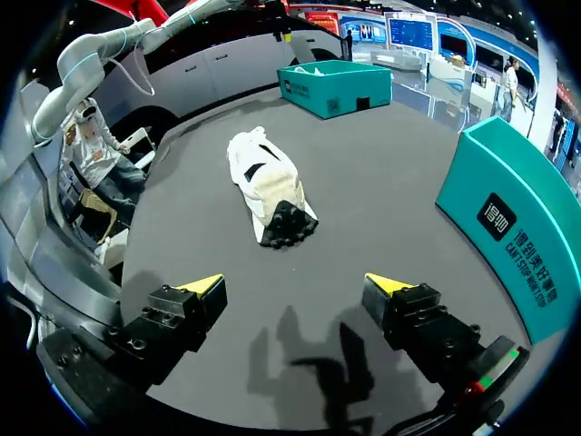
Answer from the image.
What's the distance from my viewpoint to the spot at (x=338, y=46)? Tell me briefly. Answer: Roughly 2.140 m.
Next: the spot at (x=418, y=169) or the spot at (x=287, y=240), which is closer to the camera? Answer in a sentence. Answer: The spot at (x=287, y=240) is closer.
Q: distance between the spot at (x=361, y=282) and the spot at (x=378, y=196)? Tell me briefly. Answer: Roughly 0.155 m.
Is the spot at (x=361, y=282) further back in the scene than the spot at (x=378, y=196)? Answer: no
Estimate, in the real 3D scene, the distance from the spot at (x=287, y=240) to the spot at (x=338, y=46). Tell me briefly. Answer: ~3.280 m
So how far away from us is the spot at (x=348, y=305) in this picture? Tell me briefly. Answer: 0.201 m from the camera.
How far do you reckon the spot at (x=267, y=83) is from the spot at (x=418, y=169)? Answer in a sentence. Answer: They're about 2.627 m apart.
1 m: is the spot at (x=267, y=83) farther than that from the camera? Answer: yes
